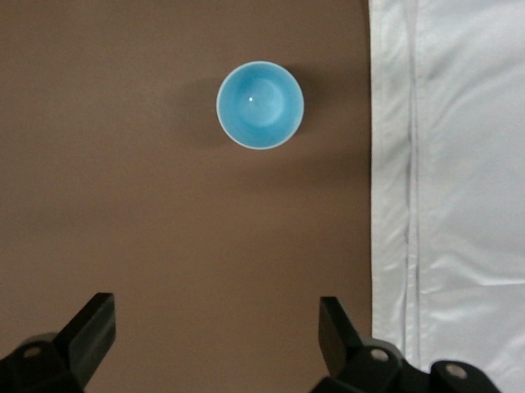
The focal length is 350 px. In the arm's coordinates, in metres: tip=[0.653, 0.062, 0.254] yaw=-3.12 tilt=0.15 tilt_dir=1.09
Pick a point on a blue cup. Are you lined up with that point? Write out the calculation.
Blue cup: at (259, 98)
Going straight down, the gripper lands at: (246, 186)
Offset right in the picture ≈ 0.016 m
Offset up in the picture ≈ 0.100 m
Picture right, in the arm's axes = (cos(yaw), sin(yaw)) = (cos(-3.12), sin(-3.12)) = (-1.000, -0.022)
Picture up, in the arm's axes = (-sin(yaw), cos(yaw)) = (0.022, -1.000)
Move = offset right × picture right + offset up × picture up = 0.016 × (-1.000, -0.022) + 0.100 × (0.022, -1.000) = (-0.014, -0.100) m
Target = tip + move = (0.653, 0.062) + (-0.014, -0.100) = (0.639, -0.038) m
Length of the move = √((-0.014)² + (-0.100)²) = 0.101 m
Lined up (within 0.02 m)? 0.101 ≥ 0.02, so no
